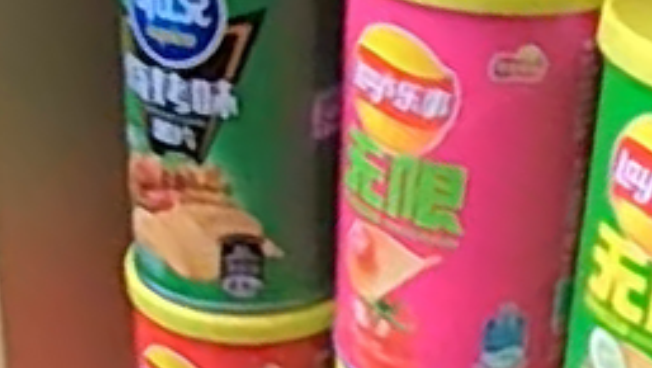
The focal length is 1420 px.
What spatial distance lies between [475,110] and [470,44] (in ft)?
0.047

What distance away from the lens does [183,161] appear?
0.371 m

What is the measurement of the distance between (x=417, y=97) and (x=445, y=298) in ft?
0.165

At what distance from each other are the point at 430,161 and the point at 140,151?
98 mm

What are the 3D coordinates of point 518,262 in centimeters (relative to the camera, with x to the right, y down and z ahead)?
(4.5, 1.8, 32.9)

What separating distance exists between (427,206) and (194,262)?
3.31 inches

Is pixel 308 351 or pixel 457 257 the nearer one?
pixel 457 257

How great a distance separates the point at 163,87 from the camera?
36.5 centimetres

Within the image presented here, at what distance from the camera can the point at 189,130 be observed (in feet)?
1.202

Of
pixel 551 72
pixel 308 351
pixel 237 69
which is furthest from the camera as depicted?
pixel 308 351

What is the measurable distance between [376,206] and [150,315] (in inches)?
3.79

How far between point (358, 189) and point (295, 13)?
4.7cm

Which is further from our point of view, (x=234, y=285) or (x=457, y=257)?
(x=234, y=285)

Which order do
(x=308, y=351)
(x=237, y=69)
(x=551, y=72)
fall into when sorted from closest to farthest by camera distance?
1. (x=551, y=72)
2. (x=237, y=69)
3. (x=308, y=351)

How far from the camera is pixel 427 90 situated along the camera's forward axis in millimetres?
313

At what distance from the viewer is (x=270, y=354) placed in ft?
1.298

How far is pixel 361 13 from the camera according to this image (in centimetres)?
32.4

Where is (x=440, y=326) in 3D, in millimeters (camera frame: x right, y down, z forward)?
(27, 34, 337)

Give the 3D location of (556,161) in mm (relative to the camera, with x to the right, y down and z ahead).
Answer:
(52, -5, 319)

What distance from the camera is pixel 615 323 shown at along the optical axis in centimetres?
29.4

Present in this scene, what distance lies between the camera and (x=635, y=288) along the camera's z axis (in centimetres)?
28.7

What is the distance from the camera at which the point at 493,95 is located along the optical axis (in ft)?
1.010

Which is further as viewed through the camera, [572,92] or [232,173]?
[232,173]
